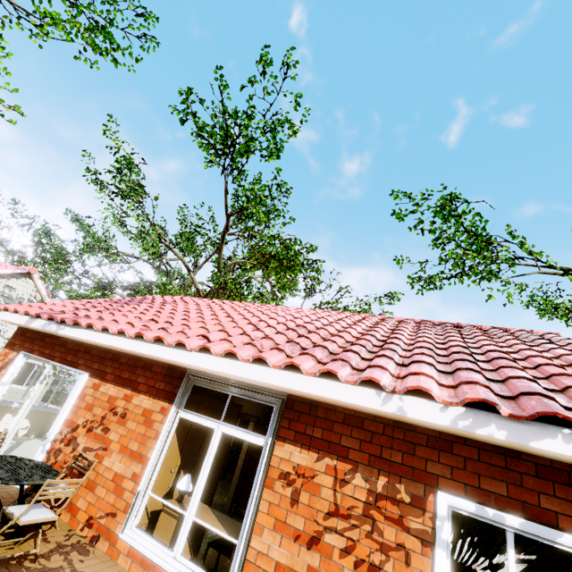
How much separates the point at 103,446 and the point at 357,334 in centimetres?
517

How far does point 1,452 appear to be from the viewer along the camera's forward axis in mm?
5973

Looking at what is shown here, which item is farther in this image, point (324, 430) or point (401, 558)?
point (324, 430)

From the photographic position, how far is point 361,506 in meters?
3.30

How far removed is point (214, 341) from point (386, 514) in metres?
3.36

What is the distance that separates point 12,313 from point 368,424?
8.91 metres

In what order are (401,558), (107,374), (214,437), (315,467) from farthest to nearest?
1. (107,374)
2. (214,437)
3. (315,467)
4. (401,558)

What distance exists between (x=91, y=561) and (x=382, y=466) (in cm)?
410

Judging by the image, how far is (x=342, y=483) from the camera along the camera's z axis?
3473 millimetres

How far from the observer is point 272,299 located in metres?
11.8

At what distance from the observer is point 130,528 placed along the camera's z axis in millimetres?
4156

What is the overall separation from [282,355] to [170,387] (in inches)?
91.9

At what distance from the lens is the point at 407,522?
3.09 meters

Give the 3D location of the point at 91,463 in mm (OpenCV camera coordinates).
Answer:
(-3351, 3058, 4930)

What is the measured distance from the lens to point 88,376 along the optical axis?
237 inches

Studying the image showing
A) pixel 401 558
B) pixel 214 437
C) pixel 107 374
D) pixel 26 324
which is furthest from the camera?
pixel 26 324

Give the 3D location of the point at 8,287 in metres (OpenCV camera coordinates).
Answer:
(-13.55, 0.07, 13.97)

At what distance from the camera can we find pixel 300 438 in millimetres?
3898

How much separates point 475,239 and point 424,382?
8375mm

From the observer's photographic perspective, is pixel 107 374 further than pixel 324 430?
Yes

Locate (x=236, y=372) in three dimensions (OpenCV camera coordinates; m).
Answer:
(-0.70, 1.22, 4.06)

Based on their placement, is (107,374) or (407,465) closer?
(407,465)

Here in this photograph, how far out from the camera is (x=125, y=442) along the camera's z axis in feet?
16.0
